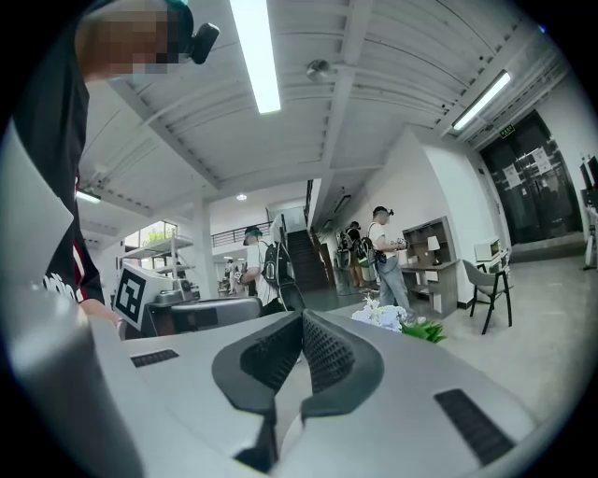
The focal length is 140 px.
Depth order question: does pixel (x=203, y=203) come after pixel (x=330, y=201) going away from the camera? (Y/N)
N
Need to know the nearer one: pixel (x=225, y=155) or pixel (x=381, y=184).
Pixel (x=225, y=155)
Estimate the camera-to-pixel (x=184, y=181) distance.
2.06m
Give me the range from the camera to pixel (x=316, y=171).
2.44m
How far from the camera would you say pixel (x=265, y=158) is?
2.16m
